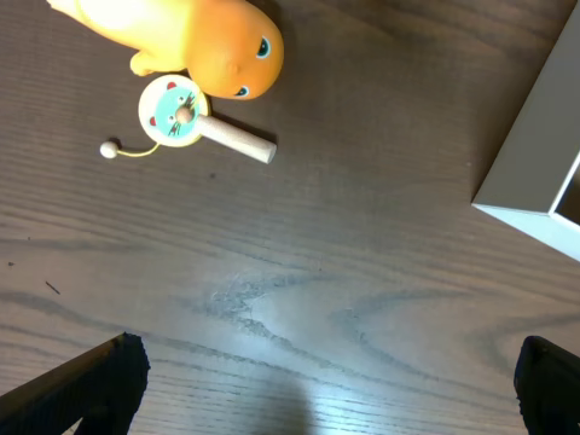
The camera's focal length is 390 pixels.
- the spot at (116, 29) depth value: 23.8 cm
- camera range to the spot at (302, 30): 28.5 cm
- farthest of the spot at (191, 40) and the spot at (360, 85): The spot at (360, 85)
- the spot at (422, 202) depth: 29.1 cm
